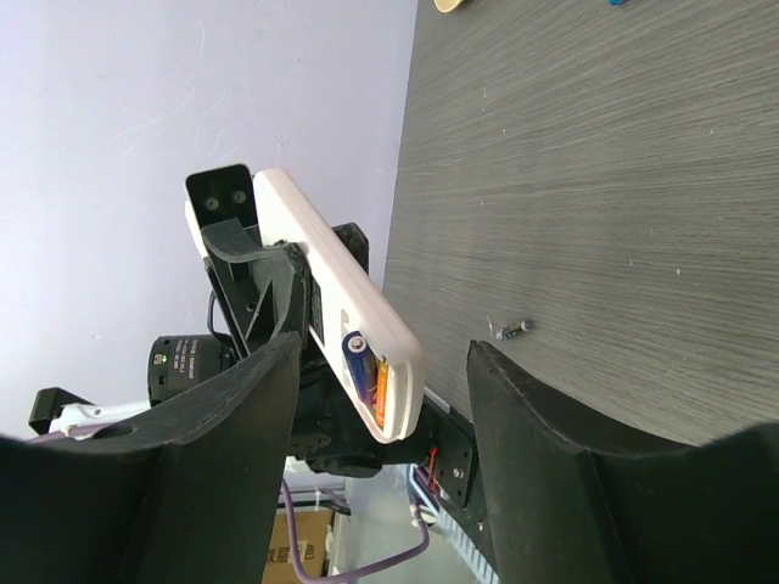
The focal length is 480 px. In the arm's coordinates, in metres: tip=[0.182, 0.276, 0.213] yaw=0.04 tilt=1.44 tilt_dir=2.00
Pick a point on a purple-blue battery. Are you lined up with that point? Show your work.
Purple-blue battery: at (360, 359)
Spot straight below the gripper: (389, 349)
Offset right in the image ≈ -0.015 m
Offset up in the image ≈ -0.001 m
Image right, in the arm's axes = (cos(yaw), sin(yaw)) = (cos(0.04), sin(0.04)) = (0.999, 0.040)
Image up, in the arm's axes = (-sin(yaw), cos(yaw)) = (-0.040, 0.999)
Move = offset right × image right + offset up × image up = -0.015 × (0.999, 0.040) + (-0.001) × (-0.040, 0.999) = (-0.015, -0.002) m
Target = tip + move = (0.182, 0.276) + (-0.015, -0.002) = (0.167, 0.274) m
Distance to move = √((-0.015)² + (-0.002)²) = 0.015 m
Lined up (within 0.02 m)? 0.015 < 0.02, so yes
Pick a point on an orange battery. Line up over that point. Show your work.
Orange battery: at (382, 376)
Spot straight below the gripper: (389, 349)
Offset right in the image ≈ -0.012 m
Offset up in the image ≈ -0.008 m
Image right, in the arm's axes = (cos(yaw), sin(yaw)) = (cos(0.04), sin(0.04)) = (0.999, 0.040)
Image up, in the arm's axes = (-sin(yaw), cos(yaw)) = (-0.040, 0.999)
Move = offset right × image right + offset up × image up = -0.012 × (0.999, 0.040) + (-0.008) × (-0.040, 0.999) = (-0.012, -0.008) m
Target = tip + move = (0.182, 0.276) + (-0.012, -0.008) = (0.170, 0.268) m
Distance to move = √((-0.012)² + (-0.008)²) = 0.014 m
Lined up to begin with (within 0.02 m)? 0.014 < 0.02, so yes
